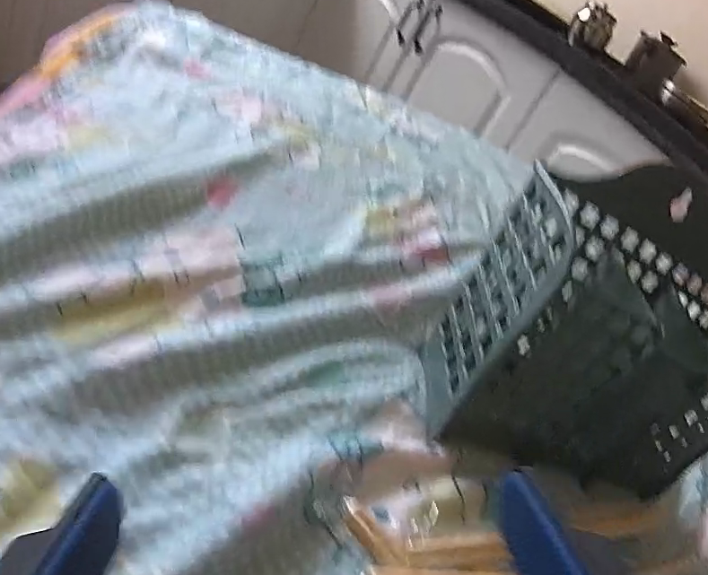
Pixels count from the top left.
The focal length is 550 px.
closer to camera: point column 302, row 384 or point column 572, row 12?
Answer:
point column 302, row 384
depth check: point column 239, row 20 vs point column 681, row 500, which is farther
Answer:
point column 239, row 20
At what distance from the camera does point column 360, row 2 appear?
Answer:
1.32 m
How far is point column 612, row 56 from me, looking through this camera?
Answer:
1.31 m
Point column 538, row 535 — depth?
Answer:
0.09 m
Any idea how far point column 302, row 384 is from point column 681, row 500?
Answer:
0.27 m
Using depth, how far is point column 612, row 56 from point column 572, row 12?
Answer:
0.22 m
